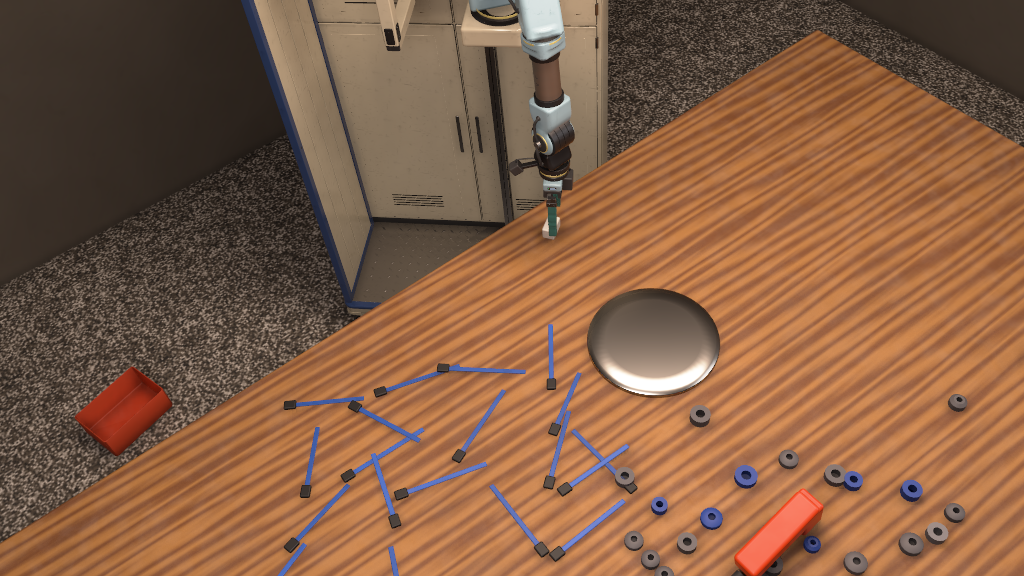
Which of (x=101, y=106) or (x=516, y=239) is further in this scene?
(x=101, y=106)

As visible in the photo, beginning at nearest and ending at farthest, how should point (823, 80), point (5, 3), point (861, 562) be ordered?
point (861, 562) → point (823, 80) → point (5, 3)

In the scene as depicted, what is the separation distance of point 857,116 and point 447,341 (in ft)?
3.94

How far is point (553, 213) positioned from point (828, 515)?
2.679ft

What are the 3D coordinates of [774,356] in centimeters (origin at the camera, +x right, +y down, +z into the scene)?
(54.6, 14.2, 197.4)

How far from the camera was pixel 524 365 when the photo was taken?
200.6 cm

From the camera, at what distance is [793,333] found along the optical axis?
200.6cm

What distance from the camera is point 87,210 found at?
329.0cm

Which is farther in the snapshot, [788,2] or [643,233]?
[788,2]

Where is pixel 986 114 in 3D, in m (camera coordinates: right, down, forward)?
(1.709, -0.625, 3.419)

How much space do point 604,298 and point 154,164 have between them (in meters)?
1.98

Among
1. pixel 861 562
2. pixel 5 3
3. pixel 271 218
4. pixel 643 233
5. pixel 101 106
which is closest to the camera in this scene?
pixel 861 562

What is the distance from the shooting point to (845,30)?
3.77 m

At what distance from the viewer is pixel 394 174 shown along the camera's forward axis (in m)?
2.89

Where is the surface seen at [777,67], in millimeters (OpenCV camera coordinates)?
(710, -590, 2538)

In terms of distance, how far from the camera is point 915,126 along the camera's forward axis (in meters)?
2.36

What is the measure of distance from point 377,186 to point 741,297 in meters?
1.31

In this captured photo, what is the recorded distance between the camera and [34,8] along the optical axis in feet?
9.08

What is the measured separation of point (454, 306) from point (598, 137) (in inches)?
32.12

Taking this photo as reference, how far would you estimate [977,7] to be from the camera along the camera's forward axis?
3.40m

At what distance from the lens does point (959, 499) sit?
68.94 inches

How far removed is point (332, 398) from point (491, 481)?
394mm

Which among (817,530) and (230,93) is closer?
(817,530)
